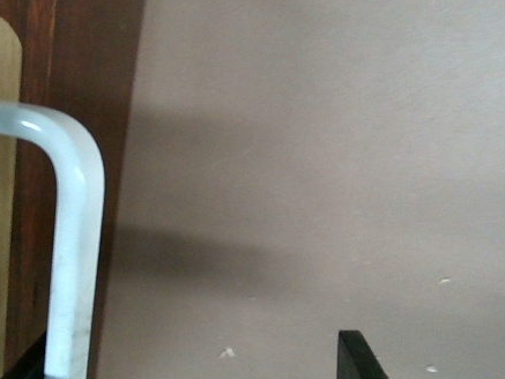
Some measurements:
Where does the white bar at pixel x=72, y=149 sit, left or right, with respect to the gripper?
Answer:
Left
To line the tool tip up with the white bar at pixel x=72, y=149, do you move up or down in the image?
Answer:
Up
Find the distance between the white bar at pixel x=72, y=149 and the camera.
Answer:
Roughly 11.0 cm
